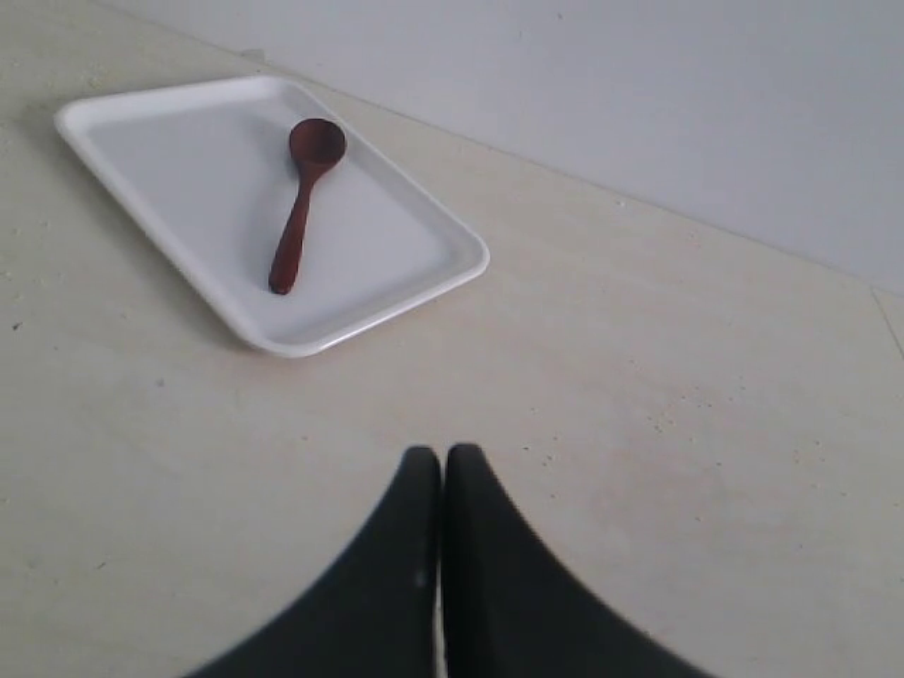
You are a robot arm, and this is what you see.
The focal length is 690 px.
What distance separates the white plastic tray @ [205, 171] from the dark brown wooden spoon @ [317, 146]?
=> 8.9 centimeters
